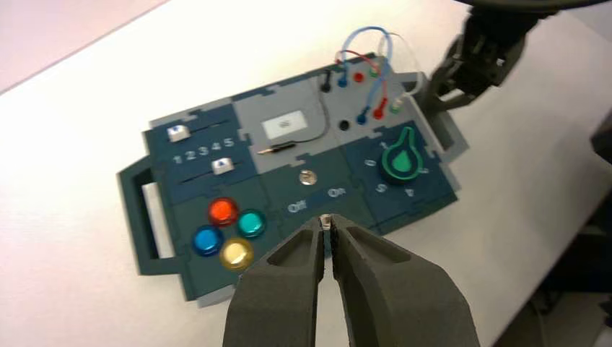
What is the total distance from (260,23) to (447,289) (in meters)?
0.542

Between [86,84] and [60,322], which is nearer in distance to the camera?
[60,322]

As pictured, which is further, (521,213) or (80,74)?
(80,74)

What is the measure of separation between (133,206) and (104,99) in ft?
0.788

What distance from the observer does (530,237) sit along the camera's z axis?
413mm

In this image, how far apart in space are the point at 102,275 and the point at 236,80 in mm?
326

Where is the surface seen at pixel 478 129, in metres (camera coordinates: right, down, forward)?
(0.256, -0.067, 0.462)

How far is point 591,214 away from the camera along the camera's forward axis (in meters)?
0.425

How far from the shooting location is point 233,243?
31.5 centimetres

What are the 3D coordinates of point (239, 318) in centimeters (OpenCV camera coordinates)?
(-1.5, 3.2, 6.9)

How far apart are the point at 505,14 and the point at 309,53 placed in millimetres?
288

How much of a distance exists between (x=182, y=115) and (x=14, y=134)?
289 millimetres

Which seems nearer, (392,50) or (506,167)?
(506,167)

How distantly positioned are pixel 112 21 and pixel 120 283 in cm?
40.4

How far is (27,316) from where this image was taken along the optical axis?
37.4 centimetres

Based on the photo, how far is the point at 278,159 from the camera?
0.352 metres

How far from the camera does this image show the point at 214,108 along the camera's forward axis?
37.5 centimetres

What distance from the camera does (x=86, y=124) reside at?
18.04 inches

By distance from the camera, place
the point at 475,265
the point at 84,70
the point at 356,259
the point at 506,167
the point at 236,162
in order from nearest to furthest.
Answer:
the point at 356,259 → the point at 236,162 → the point at 475,265 → the point at 506,167 → the point at 84,70

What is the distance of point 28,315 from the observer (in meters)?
0.375

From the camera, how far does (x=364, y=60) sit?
0.404m

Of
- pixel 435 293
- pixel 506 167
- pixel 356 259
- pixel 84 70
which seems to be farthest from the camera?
pixel 84 70

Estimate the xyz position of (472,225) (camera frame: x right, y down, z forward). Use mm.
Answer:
(223, 69, 417)
